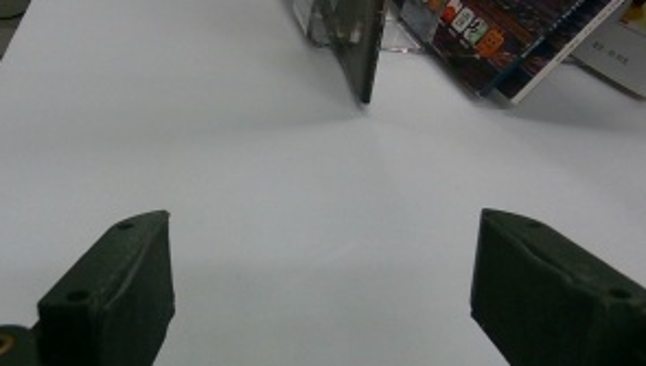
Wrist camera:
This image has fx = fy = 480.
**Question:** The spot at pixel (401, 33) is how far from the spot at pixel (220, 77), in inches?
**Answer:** 5.5 inches

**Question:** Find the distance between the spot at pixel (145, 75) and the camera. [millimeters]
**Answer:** 234 millimeters

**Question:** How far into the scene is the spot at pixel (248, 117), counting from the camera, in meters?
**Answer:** 0.224 meters

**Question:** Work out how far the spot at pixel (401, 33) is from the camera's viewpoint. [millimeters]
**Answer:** 328 millimeters

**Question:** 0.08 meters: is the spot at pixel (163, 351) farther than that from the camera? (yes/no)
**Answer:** yes

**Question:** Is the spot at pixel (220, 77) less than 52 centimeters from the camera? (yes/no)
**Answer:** yes

